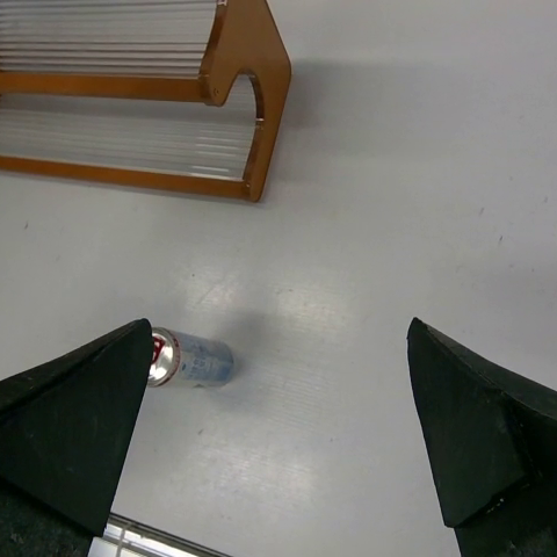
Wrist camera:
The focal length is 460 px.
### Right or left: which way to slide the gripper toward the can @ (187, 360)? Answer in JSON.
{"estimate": "left"}

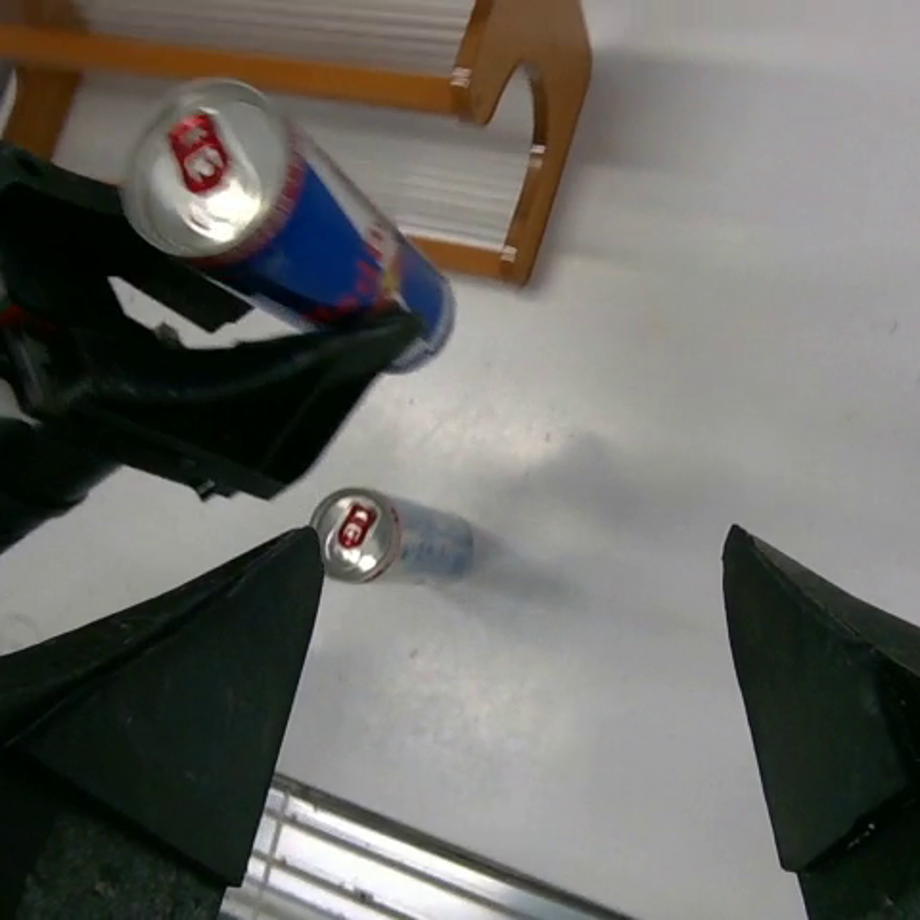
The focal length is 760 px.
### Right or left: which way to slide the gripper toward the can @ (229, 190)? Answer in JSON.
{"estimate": "left"}

